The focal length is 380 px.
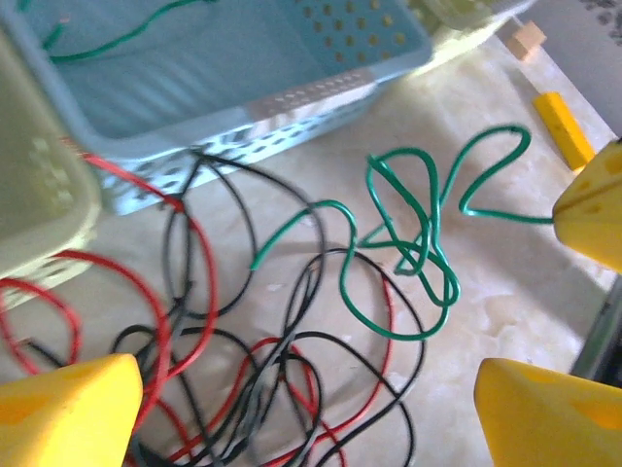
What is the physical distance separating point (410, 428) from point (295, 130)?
190mm

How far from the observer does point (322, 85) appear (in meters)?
0.184

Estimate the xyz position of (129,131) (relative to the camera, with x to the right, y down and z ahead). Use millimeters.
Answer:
(-103, -62, 224)

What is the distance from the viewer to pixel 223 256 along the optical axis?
224mm

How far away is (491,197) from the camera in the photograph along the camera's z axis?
33.6 centimetres

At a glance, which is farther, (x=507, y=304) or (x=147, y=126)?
(x=507, y=304)

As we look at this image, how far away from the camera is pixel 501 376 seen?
0.083 m

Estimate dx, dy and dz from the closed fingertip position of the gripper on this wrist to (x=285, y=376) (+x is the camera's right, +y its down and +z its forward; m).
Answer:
(-0.011, 0.042, 0.116)

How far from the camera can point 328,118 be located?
253 mm

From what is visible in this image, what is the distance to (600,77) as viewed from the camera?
0.511 m

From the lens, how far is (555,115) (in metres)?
0.406

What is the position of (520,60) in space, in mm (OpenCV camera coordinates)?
(254, -207, 444)

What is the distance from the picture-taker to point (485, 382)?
0.293 feet

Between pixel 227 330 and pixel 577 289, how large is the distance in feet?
1.030

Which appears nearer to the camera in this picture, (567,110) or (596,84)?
(567,110)

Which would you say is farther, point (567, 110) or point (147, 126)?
point (567, 110)

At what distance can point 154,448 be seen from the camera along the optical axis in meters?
0.178

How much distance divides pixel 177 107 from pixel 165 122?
0.014 meters

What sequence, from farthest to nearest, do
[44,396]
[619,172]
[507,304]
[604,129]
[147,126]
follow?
[604,129] > [507,304] > [147,126] > [619,172] > [44,396]

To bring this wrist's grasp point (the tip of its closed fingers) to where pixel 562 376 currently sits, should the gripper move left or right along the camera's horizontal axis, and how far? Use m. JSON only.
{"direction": "right", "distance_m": 0.053}

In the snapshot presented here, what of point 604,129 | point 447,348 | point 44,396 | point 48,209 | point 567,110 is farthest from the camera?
point 604,129

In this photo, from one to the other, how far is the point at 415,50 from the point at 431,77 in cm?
14.1

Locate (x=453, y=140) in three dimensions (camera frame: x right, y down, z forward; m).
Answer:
(0.134, -0.087, 0.344)

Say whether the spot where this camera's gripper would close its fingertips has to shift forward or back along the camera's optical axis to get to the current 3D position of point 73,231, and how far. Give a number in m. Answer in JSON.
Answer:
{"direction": "forward", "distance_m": 0.026}

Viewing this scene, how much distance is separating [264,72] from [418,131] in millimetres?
140

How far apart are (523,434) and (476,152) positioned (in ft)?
1.056

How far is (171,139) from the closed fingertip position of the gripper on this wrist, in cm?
10.1
